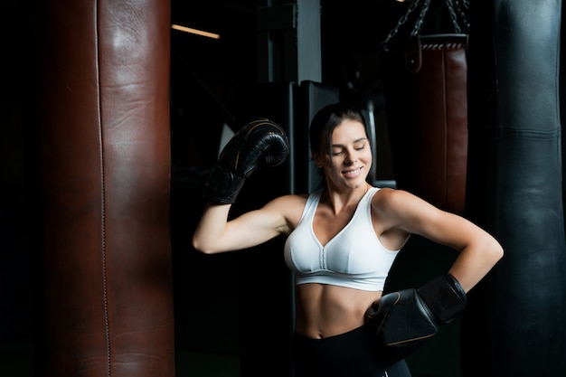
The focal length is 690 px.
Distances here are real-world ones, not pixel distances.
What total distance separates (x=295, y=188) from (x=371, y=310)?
754 mm

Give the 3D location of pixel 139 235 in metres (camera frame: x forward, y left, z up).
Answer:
(2.03, 0.42, -0.14)

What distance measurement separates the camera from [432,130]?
347 centimetres

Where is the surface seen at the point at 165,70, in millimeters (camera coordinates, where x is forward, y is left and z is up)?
(2133, 363, 365)

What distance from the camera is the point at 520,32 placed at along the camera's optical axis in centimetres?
219

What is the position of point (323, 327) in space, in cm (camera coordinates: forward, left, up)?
(193, -11, -39)

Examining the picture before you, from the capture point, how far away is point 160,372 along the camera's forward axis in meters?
2.11

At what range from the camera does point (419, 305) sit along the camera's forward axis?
1.81 meters

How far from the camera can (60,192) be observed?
1.97m

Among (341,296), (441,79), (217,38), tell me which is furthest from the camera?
(217,38)

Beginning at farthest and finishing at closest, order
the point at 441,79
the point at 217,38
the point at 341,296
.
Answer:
the point at 217,38
the point at 441,79
the point at 341,296

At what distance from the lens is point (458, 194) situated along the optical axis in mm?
3416

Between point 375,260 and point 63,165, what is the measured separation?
92 cm

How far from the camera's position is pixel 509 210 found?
7.18ft

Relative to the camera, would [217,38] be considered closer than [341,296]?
No

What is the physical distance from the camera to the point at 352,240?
1.88 m

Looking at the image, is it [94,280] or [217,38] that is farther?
[217,38]

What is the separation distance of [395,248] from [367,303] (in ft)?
0.59

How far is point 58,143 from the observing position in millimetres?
1967

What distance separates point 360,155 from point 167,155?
614mm

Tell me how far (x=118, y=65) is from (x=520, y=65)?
4.10ft

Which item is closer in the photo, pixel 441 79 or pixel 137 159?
pixel 137 159

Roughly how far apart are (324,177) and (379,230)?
0.32 m
